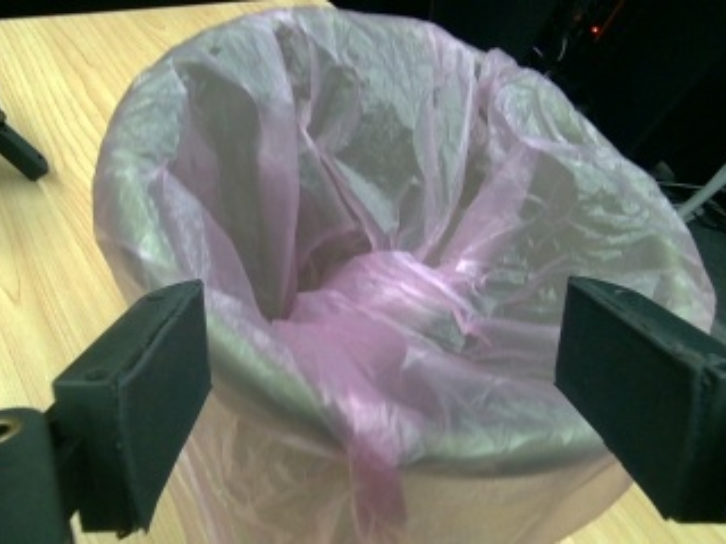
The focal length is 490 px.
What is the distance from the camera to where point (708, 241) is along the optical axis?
1.781 meters

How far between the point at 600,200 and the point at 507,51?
1.509 metres

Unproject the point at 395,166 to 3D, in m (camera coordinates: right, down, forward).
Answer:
(0.015, -0.049, 0.229)

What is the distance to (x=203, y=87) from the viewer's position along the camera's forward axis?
0.181 meters

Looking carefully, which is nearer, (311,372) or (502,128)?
(311,372)

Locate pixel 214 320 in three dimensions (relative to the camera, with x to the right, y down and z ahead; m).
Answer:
(-0.037, 0.012, 0.120)

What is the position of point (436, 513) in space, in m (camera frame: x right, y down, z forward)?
(0.019, 0.062, 0.127)

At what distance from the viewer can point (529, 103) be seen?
233 mm

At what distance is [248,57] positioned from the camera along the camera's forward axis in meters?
0.198

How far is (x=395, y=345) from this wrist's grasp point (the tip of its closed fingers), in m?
0.043

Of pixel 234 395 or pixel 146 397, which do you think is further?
pixel 234 395

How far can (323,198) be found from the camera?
231 mm

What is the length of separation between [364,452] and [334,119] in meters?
0.156

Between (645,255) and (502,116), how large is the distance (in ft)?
0.283

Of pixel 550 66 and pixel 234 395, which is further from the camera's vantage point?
pixel 550 66

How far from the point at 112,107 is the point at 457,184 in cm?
35.0

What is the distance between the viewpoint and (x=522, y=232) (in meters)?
0.218

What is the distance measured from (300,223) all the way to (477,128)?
3.76 inches

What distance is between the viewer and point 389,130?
0.227 metres

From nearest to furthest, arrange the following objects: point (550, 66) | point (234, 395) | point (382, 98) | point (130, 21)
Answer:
point (234, 395)
point (382, 98)
point (130, 21)
point (550, 66)

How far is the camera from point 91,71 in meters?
0.449

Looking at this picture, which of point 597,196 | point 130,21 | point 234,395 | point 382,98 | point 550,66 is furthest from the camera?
point 550,66

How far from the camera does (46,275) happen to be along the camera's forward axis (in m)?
0.323

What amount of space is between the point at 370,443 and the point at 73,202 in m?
0.344

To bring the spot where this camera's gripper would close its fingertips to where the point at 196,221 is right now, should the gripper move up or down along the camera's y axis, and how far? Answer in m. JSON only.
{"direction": "up", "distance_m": 0.023}

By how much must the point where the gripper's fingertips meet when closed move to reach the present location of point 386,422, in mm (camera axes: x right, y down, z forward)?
(1, 28, 5)

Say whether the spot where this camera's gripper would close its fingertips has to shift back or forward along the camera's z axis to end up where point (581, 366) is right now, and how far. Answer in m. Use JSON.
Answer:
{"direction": "back", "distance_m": 0.021}
